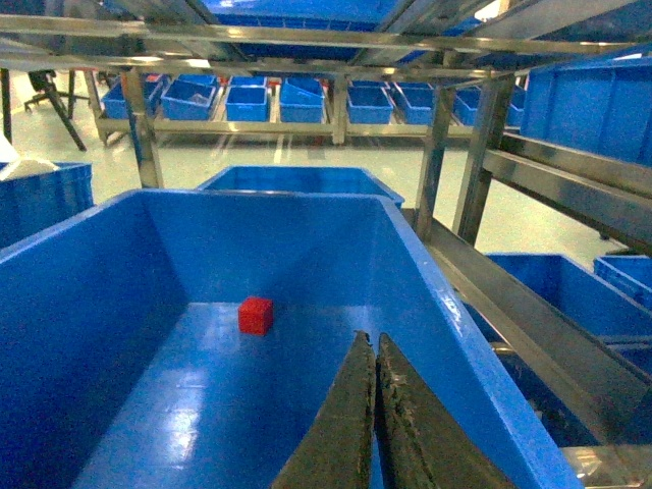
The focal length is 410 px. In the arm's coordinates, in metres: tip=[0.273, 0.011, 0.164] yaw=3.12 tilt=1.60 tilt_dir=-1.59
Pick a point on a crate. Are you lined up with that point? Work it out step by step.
Crate: at (433, 294)
Spot straight below the gripper: below the image
Gap right in the image: about 0.058 m
Gap up in the image: about 0.153 m
Image right, in the arm's axes = (cos(yaw), sin(yaw)) = (cos(3.12), sin(3.12)) = (-1.000, 0.022)
Image up, in the arm's axes = (-sin(yaw), cos(yaw)) = (-0.022, -1.000)
Move = gap right * image right + gap up * image up = 0.058 * (-1.000, 0.022) + 0.153 * (-0.022, -1.000) = (-0.061, -0.152) m
Goal = tip + move = (0.273, 0.011) + (-0.061, -0.152) = (0.212, -0.141) m
Length of the move = sqrt((-0.061)^2 + (-0.152)^2) = 0.164 m
Lined up (within 0.02 m)? 0.164 >= 0.02, so no
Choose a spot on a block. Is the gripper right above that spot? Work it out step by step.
Block: at (255, 316)
Spot straight below the gripper: below the image
Gap right in the image: about -0.108 m
Gap up in the image: about 0.343 m
Image right, in the arm's axes = (cos(yaw), sin(yaw)) = (cos(3.12), sin(3.12)) = (-1.000, 0.022)
Image up, in the arm's axes = (-sin(yaw), cos(yaw)) = (-0.022, -1.000)
Move = gap right * image right + gap up * image up = -0.108 * (-1.000, 0.022) + 0.343 * (-0.022, -1.000) = (0.100, -0.345) m
Goal = tip + move = (0.273, 0.011) + (0.100, -0.345) = (0.373, -0.334) m
Length of the move = sqrt(0.100^2 + (-0.345)^2) = 0.359 m
Lined up (within 0.02 m)? 0.359 >= 0.02, so no
